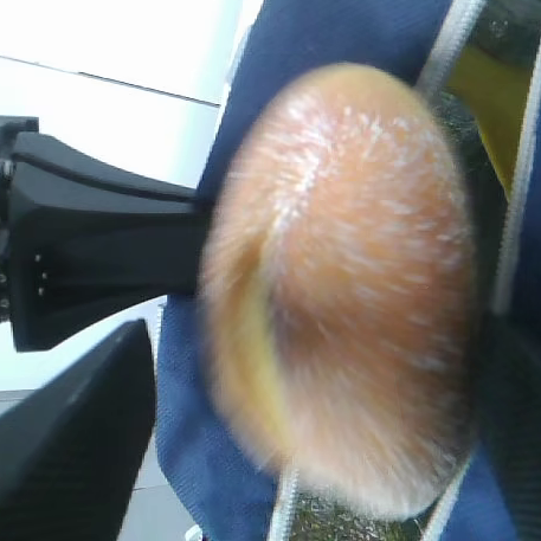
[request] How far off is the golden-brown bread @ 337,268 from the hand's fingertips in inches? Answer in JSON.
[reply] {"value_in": 0.8}
